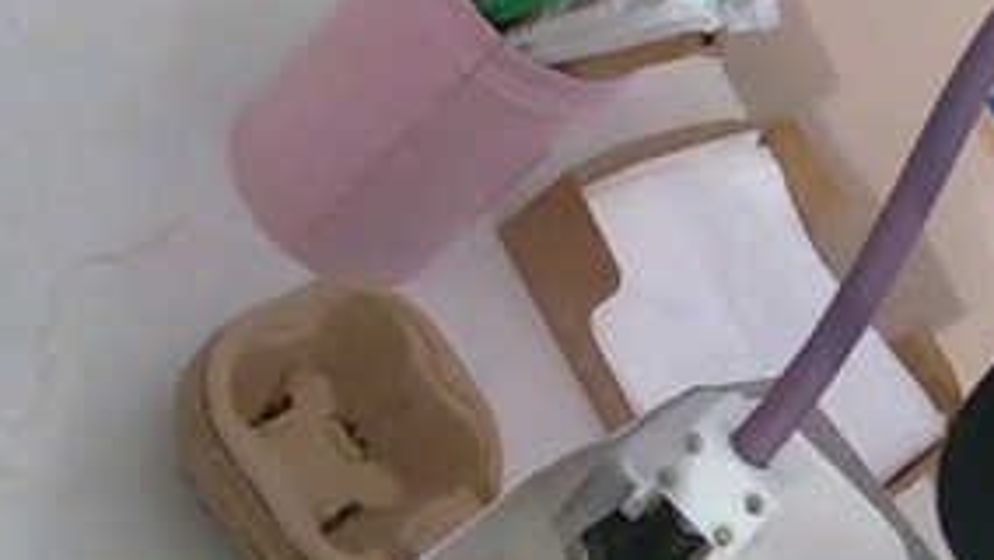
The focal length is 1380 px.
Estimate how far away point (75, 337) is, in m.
0.49
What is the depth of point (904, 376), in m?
0.78
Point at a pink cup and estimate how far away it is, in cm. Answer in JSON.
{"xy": [400, 127], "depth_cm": 51.9}
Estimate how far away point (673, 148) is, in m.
0.74
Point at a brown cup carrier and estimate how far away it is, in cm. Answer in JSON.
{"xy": [337, 428], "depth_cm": 51.5}
